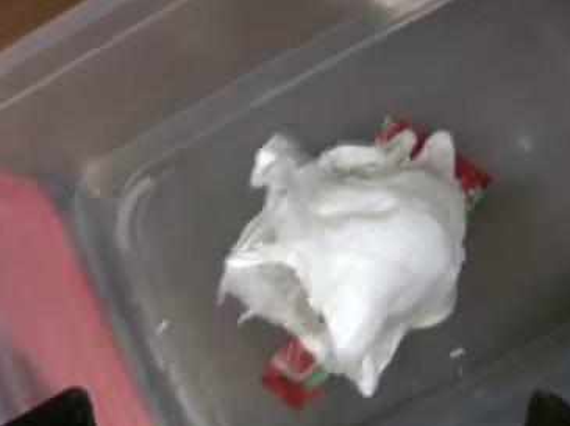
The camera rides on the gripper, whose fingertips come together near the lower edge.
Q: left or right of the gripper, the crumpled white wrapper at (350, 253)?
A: Should be right.
